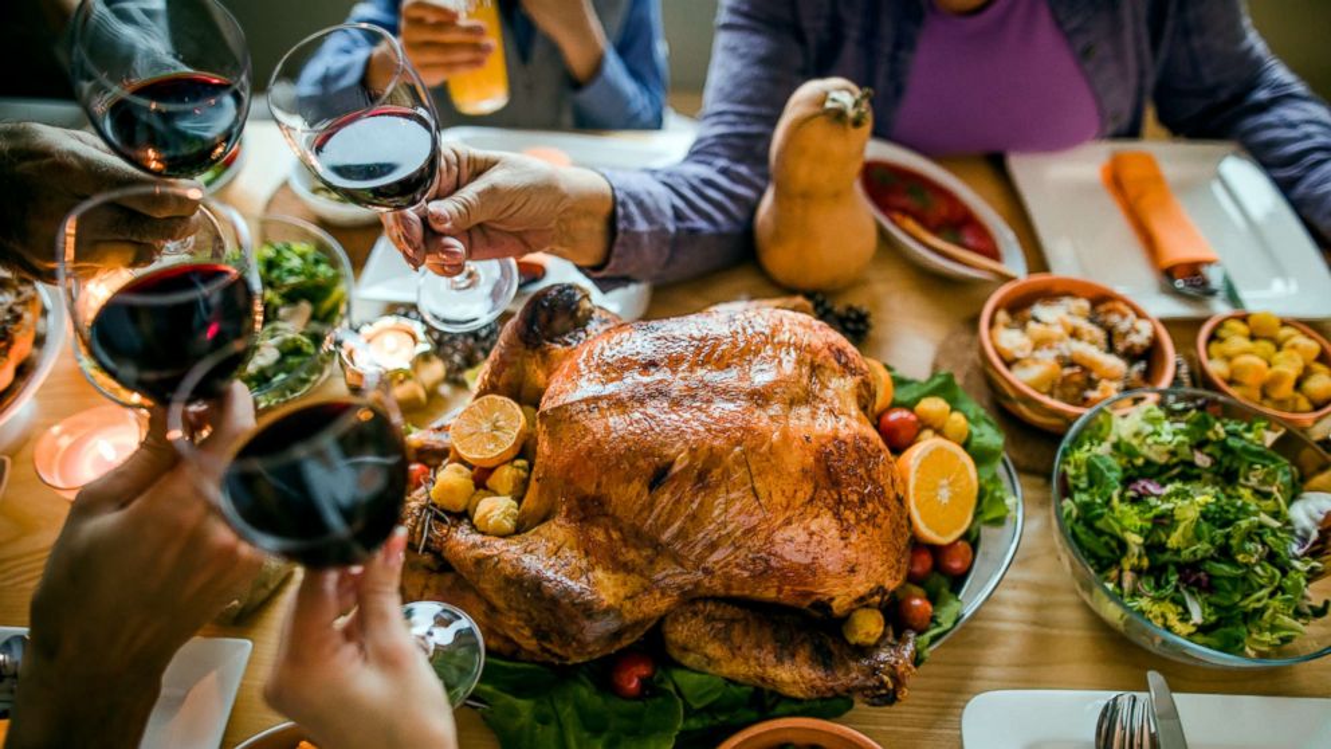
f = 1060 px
To fit around the roast turkey at pixel 686,500, the fingers should spread 0.240 m.
From the image, the width of the ceramic bowl at pixel 1028,395 is estimated at 0.158 m.
The 3D distance between the butternut squash at pixel 819,191 and the roast turkey at pixel 686,500 comes to 0.325 m.
Width-wise, the wine glass at pixel 381,153 comes in at 0.084 m.
The object referred to as the butternut squash at pixel 819,191 is roughly 0.183 m long.
Side to side, the width of the bowl of roasted vegetables at pixel 1068,348 is about 0.164 m.
As far as I can tell, the bowl of roasted vegetables at pixel 1068,348 is 0.901 m from the camera.
In real life, the wine glass at pixel 381,153 is about 0.226 m long.
